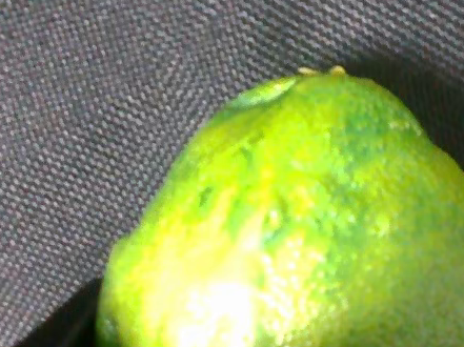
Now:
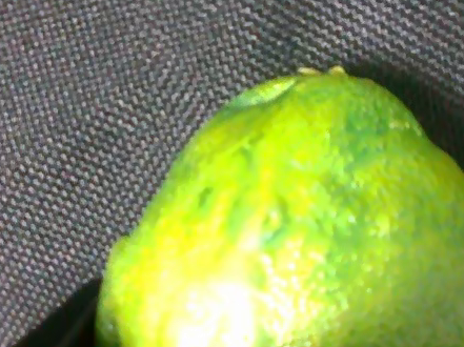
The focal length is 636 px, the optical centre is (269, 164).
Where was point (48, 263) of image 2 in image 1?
[66, 244]
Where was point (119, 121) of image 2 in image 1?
[128, 115]
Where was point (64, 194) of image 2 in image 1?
[79, 181]
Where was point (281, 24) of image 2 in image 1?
[276, 27]
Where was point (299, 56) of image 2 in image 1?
[293, 56]
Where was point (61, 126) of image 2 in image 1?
[76, 120]
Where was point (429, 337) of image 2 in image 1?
moved
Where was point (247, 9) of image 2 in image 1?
[244, 13]
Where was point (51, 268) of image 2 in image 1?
[68, 249]
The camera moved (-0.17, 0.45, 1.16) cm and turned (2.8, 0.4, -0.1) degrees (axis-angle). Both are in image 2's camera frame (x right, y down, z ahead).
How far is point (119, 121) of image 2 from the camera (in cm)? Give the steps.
Same point in image 1: (128, 115)
Lens distortion: small
Corrected for the turn = (128, 115) rotated by (-2.8, -0.4, 0.1) degrees = (124, 146)
Shift in y = 146 − 121 = 25 px
Pixels from centre = 146 − 164 = -18 px
Depth = (focal length × move down − pixels from centre × move ahead) ÷ shift = (636 × 0.45 − (-18) × 1.16) ÷ 25 = (286.2 − (-20.88)) ÷ 25 = 307.08 ÷ 25 = 12.3 cm
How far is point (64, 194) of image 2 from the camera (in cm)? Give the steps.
Same point in image 1: (79, 181)
Lens distortion: small
Corrected for the turn = (79, 181) rotated by (-2.8, -0.4, 0.1) degrees = (74, 212)
Shift in y = 212 − 194 = 18 px
Pixels from centre = 212 − 164 = 48 px
Depth = (focal length × move down − pixels from centre × move ahead) ÷ shift = (636 × 0.45 − 48 × 1.16) ÷ 18 = (286.2 − 55.68) ÷ 18 = 230.52 ÷ 18 = 12.8 cm
